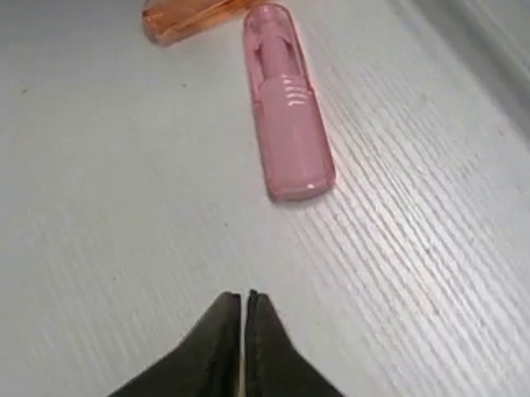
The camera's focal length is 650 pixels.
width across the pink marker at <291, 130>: 2.4 cm
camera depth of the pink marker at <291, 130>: 25.2 cm
